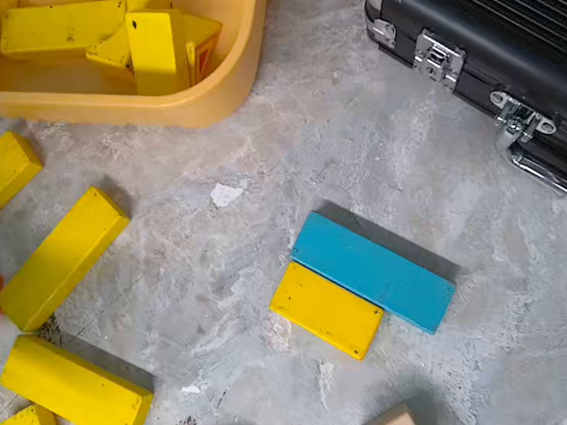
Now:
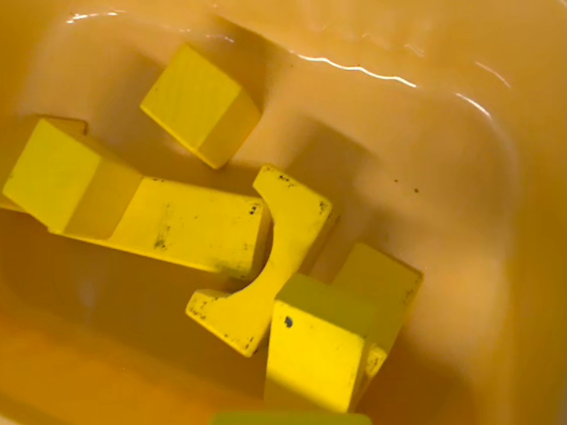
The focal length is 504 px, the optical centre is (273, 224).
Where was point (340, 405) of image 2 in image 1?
[172, 68]
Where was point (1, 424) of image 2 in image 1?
out of view
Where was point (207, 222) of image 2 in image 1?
[92, 15]
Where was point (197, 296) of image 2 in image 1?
[89, 42]
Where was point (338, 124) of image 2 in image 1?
out of view
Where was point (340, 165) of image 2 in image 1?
out of view
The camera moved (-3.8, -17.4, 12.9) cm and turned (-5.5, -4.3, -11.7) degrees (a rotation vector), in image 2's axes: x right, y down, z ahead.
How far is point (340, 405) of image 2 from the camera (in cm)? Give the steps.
Match in image 1: (172, 68)
Lens distortion: small, but non-square pixels can throw off triangulation
Estimated depth ≈ 15.8 cm
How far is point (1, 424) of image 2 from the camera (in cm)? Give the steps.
Match in image 1: out of view, so can't triangulate
Estimated depth ≈ 14.9 cm
